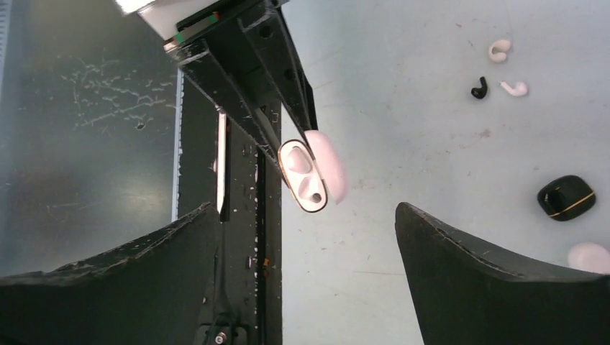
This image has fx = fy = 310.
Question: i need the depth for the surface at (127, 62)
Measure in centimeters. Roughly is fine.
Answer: The camera is 49 cm from the surface at (127, 62).

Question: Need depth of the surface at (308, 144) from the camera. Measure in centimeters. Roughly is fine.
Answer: Estimated at 21 cm.

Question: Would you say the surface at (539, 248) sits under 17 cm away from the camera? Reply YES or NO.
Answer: NO.

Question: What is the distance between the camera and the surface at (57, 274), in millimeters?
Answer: 69 mm, roughly.

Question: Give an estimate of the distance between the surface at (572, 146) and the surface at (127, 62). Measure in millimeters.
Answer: About 640 mm apart.

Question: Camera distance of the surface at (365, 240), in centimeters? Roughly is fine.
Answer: 40 cm from the camera.

